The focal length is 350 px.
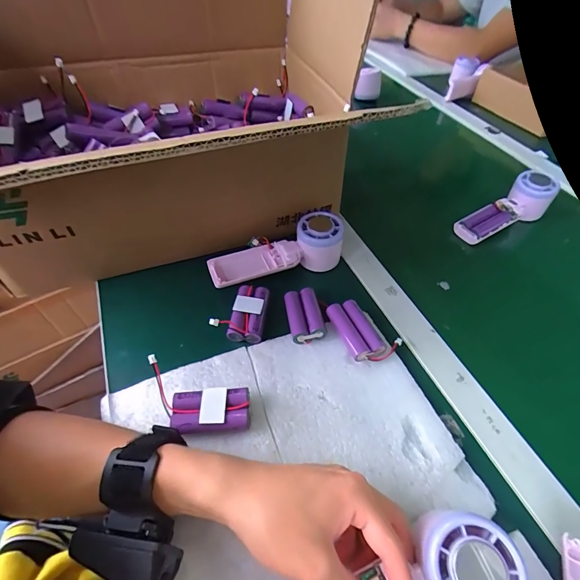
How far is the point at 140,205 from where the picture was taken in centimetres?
33.7

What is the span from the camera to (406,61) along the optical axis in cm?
105.3

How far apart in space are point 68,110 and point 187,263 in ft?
0.816

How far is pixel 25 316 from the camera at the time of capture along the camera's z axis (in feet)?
2.045

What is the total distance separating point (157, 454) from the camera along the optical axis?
0.233 m

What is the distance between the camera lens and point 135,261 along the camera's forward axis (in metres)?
0.413

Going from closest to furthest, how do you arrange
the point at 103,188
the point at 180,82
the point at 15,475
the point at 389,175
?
1. the point at 15,475
2. the point at 103,188
3. the point at 180,82
4. the point at 389,175

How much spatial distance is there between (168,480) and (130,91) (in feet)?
1.752

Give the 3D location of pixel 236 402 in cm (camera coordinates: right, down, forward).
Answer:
(-4.6, 9.7, 30.2)

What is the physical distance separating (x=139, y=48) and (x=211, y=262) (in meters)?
0.291

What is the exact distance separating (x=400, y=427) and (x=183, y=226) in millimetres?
298

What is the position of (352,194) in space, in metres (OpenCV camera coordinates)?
(0.180, -0.273, 1.005)

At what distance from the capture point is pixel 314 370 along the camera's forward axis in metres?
0.344

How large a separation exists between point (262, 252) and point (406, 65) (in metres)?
0.956

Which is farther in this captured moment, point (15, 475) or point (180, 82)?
point (180, 82)

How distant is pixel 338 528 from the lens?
0.213 meters

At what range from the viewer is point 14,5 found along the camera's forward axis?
363 mm

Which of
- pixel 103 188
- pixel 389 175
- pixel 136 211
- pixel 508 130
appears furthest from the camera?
pixel 389 175

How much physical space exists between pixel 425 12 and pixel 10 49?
1.232 m

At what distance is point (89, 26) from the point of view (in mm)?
369

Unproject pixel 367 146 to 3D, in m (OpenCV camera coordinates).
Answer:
(0.189, -0.349, 0.854)

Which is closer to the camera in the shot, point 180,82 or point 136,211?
point 136,211
